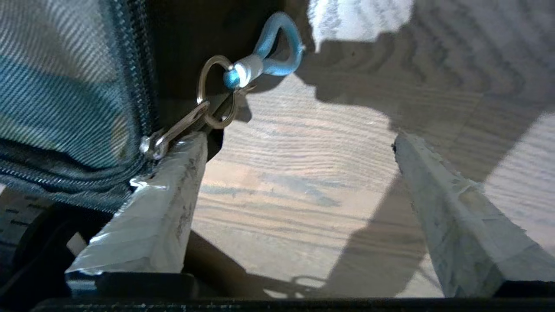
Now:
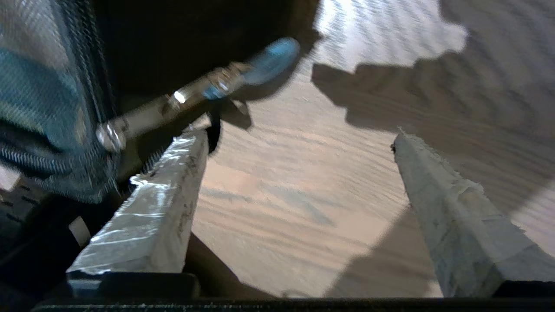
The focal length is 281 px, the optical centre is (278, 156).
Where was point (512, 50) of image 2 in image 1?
[499, 21]
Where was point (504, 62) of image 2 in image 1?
[492, 33]
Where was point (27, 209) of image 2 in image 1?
[17, 233]
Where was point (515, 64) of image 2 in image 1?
[502, 34]
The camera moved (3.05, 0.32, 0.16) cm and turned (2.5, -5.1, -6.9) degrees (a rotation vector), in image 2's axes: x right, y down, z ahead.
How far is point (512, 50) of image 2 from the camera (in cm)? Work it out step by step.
Match in image 1: (499, 21)
Lens distortion: small
With the camera's turn undone = (499, 21) rotated by (-2.5, 5.1, 6.9) degrees = (553, 56)
Disparity in x = 553 − 512 = 41 px
Pixels from centre = 553 − 278 = 275 px
Depth = (focal length × move right − pixels from centre × move ahead) / disparity = (281 × 3.05 − 275 × 0.16) / 41 = (857.05 − 44) / 41 = 813.05 / 41 = 19.8 cm
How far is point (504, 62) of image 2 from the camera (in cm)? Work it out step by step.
Match in image 1: (492, 33)
Lens distortion: small
With the camera's turn undone = (492, 33) rotated by (-2.5, 5.1, 6.9) degrees = (544, 68)
Disparity in x = 544 − 504 = 40 px
Pixels from centre = 544 − 278 = 266 px
Depth = (focal length × move right − pixels from centre × move ahead) / disparity = (281 × 3.05 − 266 × 0.16) / 40 = (857.05 − 42.56) / 40 = 814.49 / 40 = 20.4 cm
